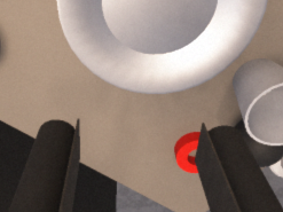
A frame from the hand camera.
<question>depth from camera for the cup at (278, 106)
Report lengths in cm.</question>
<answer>About 40.5 centimeters.</answer>
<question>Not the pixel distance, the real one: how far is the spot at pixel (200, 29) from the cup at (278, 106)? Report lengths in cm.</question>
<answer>About 14.0 centimeters.</answer>
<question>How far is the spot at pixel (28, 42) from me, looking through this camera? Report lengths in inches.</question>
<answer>About 14.2 inches.</answer>
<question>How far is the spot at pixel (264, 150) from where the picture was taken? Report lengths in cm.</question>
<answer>About 39.9 centimeters.</answer>
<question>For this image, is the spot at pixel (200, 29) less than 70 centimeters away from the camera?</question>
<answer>Yes.</answer>
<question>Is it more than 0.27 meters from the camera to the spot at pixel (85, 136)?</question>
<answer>Yes.</answer>
